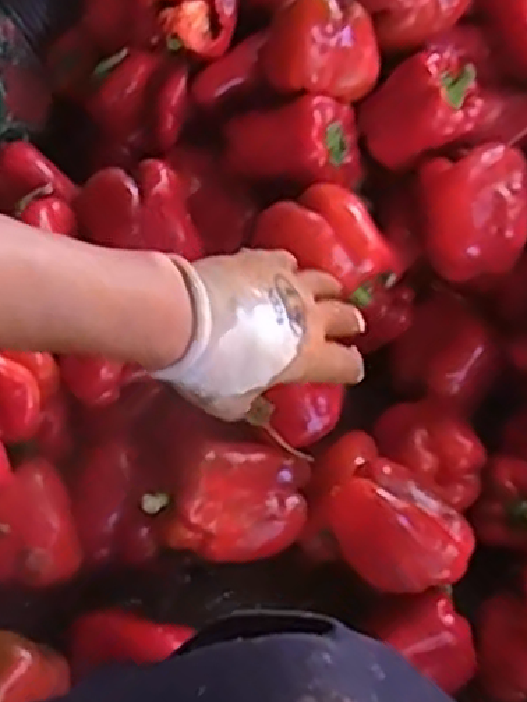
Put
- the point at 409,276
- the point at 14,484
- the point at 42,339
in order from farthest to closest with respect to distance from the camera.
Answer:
the point at 409,276
the point at 14,484
the point at 42,339

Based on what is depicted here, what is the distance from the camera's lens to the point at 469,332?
0.740m

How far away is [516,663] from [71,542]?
35.8 cm

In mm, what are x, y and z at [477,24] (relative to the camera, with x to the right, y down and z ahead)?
(190, -291, 779)

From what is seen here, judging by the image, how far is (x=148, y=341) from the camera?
1.453ft

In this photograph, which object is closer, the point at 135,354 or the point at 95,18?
the point at 135,354

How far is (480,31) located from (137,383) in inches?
16.88

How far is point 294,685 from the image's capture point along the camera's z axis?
268mm

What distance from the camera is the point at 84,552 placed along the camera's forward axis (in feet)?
2.191

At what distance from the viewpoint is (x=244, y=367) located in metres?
0.487

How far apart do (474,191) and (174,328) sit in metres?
0.323

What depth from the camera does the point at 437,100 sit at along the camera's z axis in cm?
66.3

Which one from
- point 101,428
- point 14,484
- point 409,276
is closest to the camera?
point 14,484

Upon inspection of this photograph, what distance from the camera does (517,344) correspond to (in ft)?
2.335

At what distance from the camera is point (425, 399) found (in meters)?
0.740

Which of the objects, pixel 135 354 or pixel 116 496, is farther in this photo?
pixel 116 496

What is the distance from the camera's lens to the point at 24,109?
2.460 ft

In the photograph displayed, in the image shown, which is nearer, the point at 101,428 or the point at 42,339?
the point at 42,339

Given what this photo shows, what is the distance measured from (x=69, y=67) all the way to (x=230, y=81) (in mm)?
194

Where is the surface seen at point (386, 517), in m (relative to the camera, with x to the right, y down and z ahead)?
(0.086, 0.116, 0.620)

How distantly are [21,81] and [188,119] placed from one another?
0.146m

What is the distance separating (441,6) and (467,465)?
36.2cm

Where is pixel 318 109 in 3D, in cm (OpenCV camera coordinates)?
(4.3, -18.8, 68.3)
